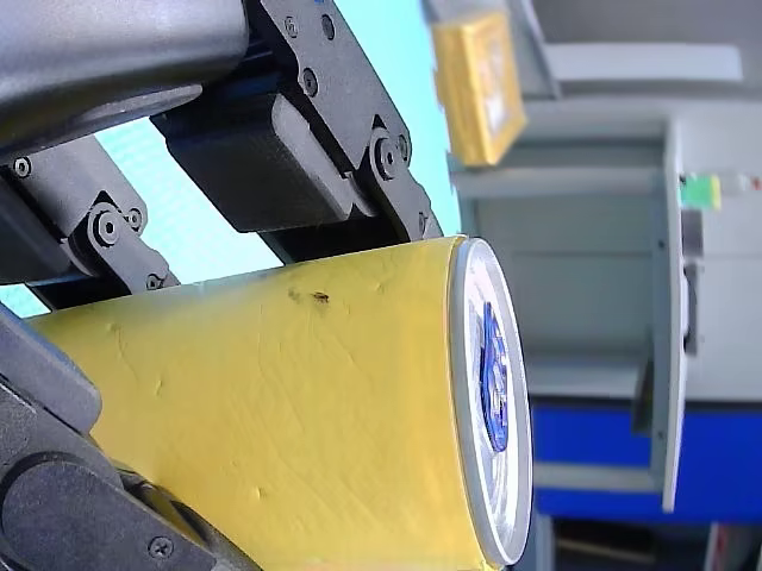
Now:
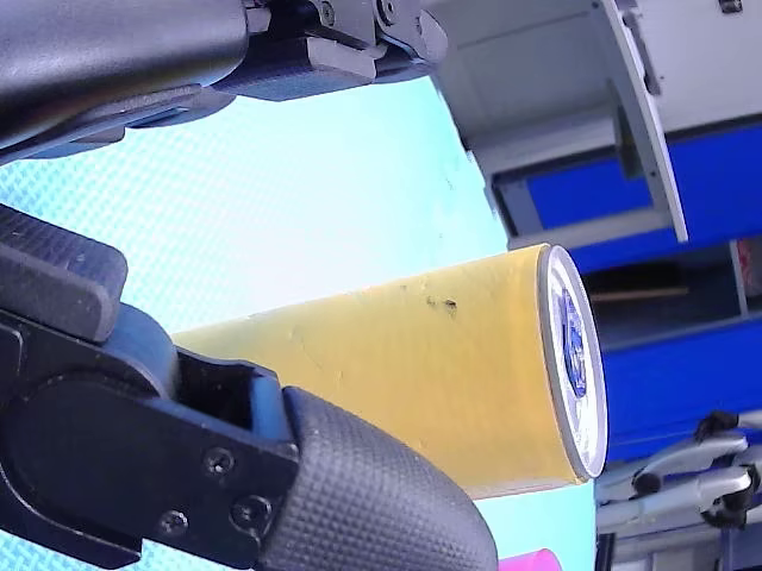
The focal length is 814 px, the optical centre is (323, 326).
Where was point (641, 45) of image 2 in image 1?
[692, 298]
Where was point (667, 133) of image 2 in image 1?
[687, 400]
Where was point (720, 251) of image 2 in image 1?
[700, 530]
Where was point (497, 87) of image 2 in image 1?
[538, 307]
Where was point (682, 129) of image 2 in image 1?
[702, 400]
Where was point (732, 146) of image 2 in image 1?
[748, 429]
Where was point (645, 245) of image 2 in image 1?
[629, 505]
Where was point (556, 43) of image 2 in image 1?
[611, 280]
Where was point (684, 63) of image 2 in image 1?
[729, 333]
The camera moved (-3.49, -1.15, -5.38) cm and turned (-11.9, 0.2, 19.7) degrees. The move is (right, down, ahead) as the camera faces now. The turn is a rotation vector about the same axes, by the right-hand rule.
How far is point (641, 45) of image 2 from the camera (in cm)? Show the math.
In image 1: (692, 298)
Lens distortion: too large to triangulate
Depth by eye ≈ 167.2 cm
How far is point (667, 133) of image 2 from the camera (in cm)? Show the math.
In image 1: (687, 400)
Lens distortion: too large to triangulate
Depth by eye ≈ 249.6 cm
